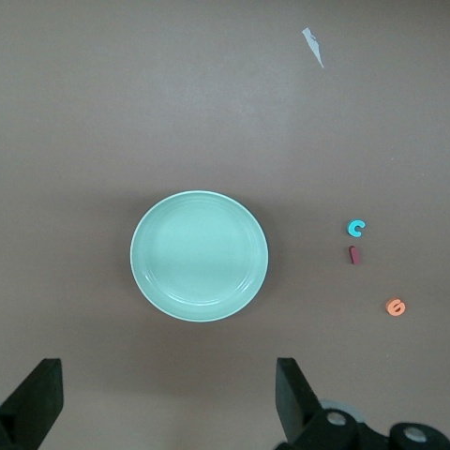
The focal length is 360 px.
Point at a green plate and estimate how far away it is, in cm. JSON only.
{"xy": [200, 247], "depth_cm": 53.9}
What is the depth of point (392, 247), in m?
0.528
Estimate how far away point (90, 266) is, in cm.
56.0
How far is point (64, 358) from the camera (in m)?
0.600
